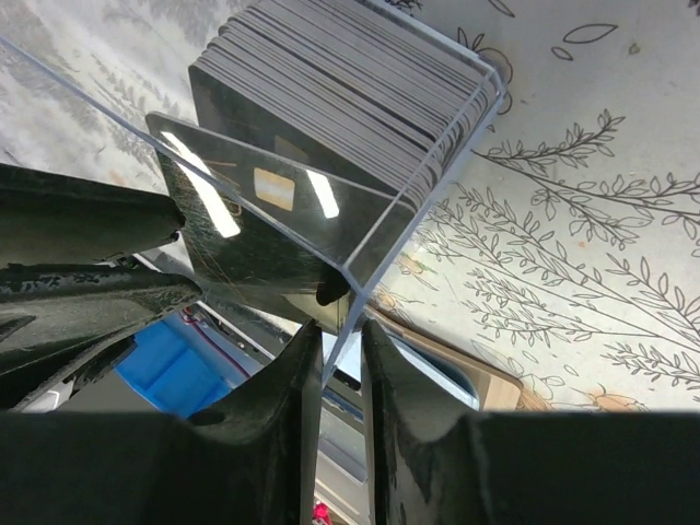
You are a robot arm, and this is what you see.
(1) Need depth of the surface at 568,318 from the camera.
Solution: around 15.4 cm
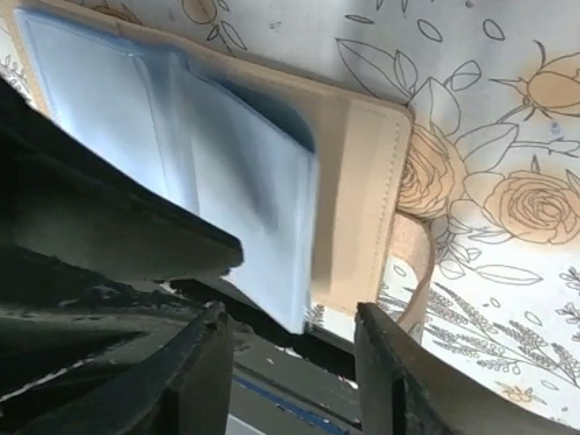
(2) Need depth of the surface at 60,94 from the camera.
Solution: around 23.0 cm
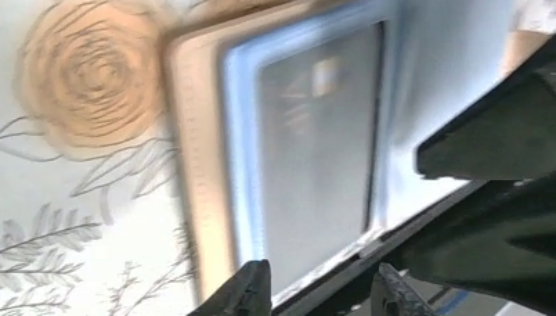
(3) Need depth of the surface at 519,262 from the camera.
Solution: around 16.1 cm
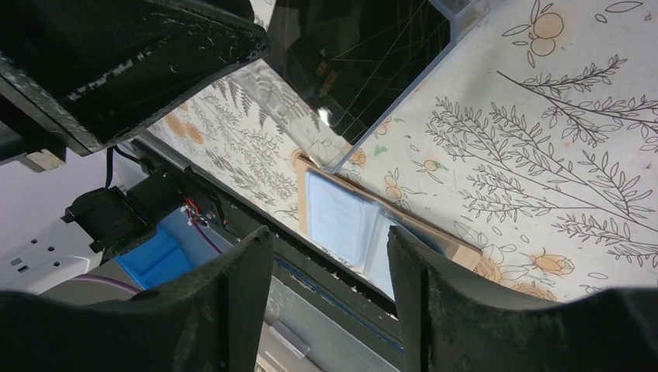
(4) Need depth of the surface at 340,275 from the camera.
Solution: around 38.2 cm
